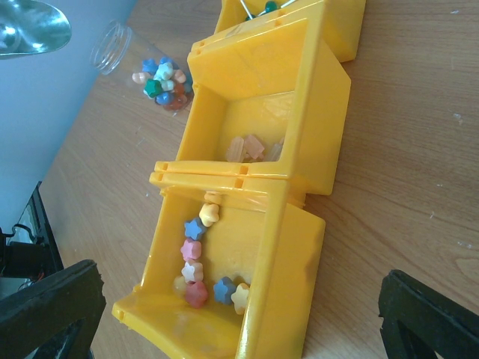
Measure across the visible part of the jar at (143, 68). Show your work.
Actual size ≈ 6.0 cm
Edges: (132, 87), (157, 48)
Size in pixels = √((157 - 132)² + (87 - 48)²) = 46 px
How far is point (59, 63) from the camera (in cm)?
69.8
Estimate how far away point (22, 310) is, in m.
0.062
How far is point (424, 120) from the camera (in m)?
0.201
